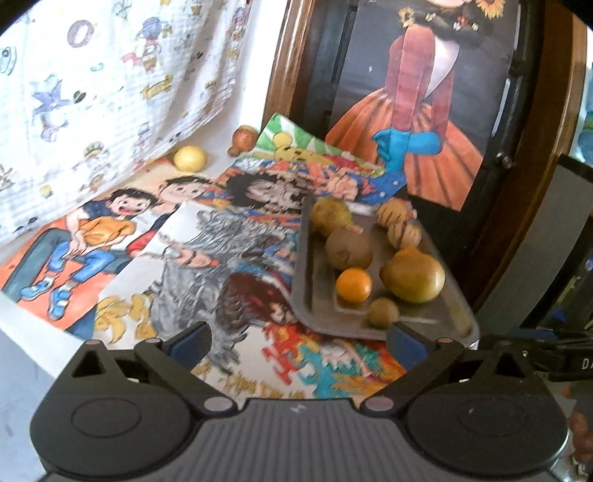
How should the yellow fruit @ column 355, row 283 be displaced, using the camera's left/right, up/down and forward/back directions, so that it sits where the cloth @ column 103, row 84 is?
left 283 mm, up 228 mm, back 45 mm
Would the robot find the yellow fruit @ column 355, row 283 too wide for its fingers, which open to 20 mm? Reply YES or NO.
YES
